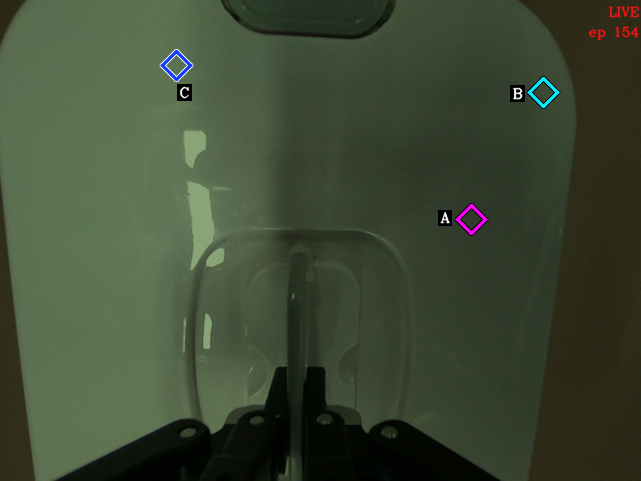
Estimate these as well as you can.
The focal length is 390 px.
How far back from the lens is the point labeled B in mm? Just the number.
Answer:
201
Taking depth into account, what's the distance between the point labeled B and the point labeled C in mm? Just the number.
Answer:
184
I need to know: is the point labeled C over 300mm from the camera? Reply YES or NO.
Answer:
NO
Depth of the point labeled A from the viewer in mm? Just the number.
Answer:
208
